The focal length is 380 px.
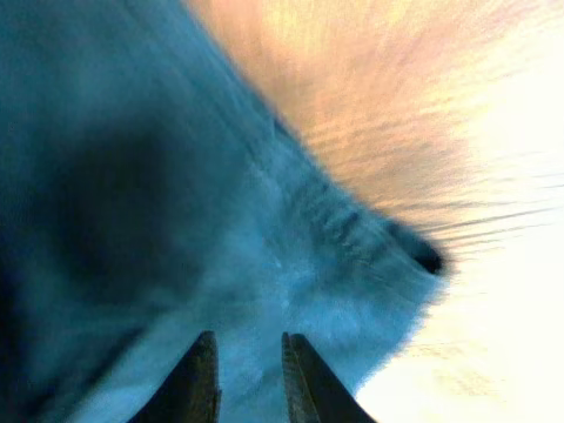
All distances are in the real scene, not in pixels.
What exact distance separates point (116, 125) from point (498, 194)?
12.4 centimetres

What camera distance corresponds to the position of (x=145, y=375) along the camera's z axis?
14.2 cm

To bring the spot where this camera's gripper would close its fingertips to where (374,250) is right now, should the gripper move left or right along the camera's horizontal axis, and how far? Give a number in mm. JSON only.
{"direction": "right", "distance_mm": 34}

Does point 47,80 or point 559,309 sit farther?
point 47,80

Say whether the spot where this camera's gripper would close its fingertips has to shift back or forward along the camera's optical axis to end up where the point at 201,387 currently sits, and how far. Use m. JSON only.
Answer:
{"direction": "back", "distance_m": 0.028}

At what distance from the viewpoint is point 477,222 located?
114mm

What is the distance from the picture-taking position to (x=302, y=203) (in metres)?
0.120

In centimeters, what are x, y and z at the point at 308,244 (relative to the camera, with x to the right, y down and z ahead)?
(0.8, 1.1, 12.2)

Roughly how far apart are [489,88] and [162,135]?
0.328 ft

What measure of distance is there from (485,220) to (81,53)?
14.4 centimetres

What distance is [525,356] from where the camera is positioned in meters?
0.118

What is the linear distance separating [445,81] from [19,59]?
0.490 feet

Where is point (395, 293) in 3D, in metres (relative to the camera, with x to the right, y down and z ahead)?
(0.034, 0.025, 0.118)

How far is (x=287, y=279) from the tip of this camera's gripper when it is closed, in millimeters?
34

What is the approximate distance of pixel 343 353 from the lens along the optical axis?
0.127m

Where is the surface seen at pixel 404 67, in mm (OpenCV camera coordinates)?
(35, -41, 112)

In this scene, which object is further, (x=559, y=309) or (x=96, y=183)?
(x=96, y=183)

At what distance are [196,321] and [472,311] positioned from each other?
3.58 inches

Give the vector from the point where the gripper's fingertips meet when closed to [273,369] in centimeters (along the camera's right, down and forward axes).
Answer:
(0.3, 2.1, 3.8)

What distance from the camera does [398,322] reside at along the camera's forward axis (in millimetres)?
121

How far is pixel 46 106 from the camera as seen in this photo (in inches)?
5.38

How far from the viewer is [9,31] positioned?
137 mm

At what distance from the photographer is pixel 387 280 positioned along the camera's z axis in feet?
0.386

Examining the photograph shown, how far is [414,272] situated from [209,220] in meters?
0.067
